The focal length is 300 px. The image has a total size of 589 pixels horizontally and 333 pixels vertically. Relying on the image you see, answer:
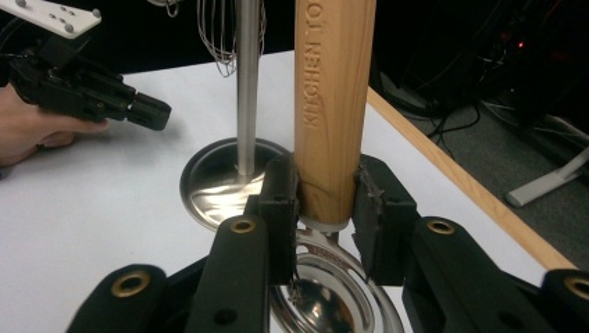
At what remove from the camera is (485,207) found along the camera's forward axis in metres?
0.39

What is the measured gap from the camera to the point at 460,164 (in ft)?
4.55

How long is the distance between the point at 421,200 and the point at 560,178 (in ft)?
4.69

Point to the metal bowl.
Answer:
(334, 297)

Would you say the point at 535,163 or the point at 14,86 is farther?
the point at 535,163

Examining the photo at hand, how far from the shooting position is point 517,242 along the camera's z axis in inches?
14.31

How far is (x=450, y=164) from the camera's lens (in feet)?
1.48

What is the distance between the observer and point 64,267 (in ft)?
0.88

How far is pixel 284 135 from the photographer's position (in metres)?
0.42

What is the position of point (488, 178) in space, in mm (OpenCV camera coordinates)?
(880, 51, 1350)

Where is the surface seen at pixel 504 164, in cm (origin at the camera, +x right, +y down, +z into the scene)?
(100.9, -1.3, 142.5)

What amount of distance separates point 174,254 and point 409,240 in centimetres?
26.4

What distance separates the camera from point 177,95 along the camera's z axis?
450 millimetres

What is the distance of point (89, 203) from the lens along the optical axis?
311 millimetres

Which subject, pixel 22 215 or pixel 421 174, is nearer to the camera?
pixel 22 215

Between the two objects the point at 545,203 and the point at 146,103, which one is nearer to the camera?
the point at 146,103

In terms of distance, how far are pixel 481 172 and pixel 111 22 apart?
5.484ft

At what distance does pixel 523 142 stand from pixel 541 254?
151.4 cm
